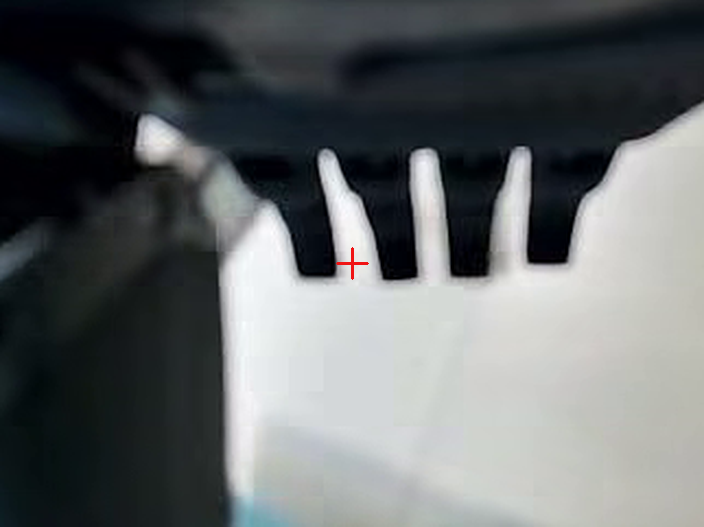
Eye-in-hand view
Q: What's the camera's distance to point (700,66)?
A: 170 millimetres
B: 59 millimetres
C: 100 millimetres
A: B
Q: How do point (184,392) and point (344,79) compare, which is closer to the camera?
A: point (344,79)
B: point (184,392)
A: A
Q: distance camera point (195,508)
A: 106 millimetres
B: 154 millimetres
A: A
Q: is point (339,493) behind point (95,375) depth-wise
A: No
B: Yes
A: B
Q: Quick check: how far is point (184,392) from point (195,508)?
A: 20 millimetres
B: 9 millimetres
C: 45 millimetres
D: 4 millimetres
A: A
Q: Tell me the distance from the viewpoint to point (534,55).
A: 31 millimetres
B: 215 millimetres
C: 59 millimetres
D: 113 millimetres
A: C
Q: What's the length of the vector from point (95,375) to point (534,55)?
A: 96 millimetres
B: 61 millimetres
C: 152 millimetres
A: B
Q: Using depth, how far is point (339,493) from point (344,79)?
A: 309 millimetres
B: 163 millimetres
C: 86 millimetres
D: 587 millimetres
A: A
